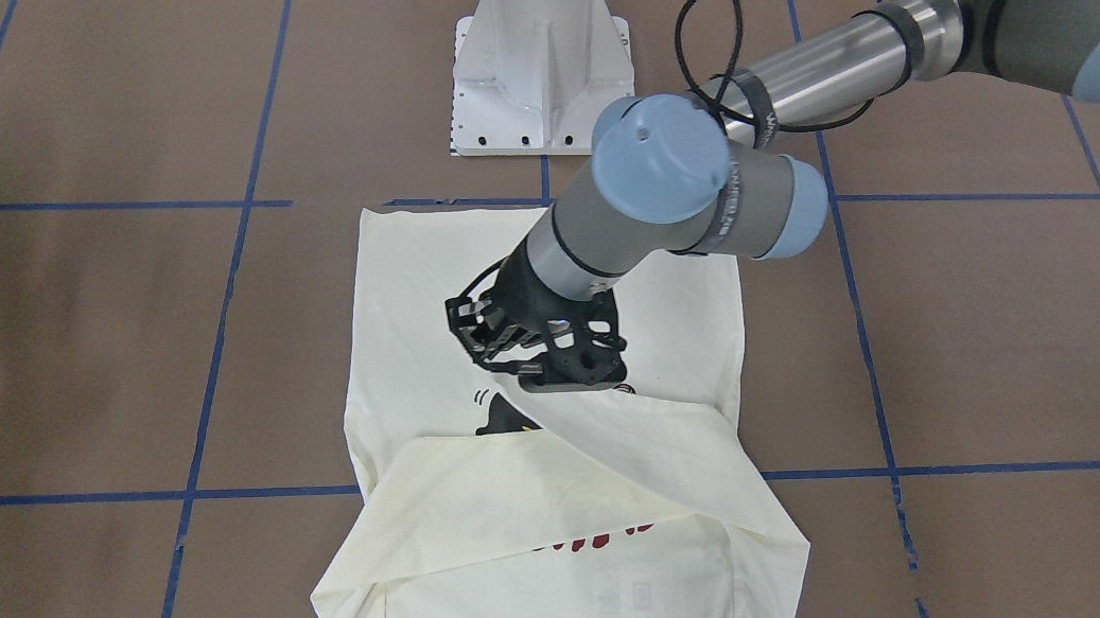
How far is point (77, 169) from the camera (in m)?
0.980
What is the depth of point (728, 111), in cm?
61.3
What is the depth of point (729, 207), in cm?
49.9
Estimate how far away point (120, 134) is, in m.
1.008
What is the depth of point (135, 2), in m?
1.118
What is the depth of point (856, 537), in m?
0.820
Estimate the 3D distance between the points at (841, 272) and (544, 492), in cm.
49.2
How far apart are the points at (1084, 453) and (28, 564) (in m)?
1.195
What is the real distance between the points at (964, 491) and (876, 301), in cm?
26.7
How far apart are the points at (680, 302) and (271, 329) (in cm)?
50.9
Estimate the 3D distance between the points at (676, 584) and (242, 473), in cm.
49.7
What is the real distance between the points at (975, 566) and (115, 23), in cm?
138.6
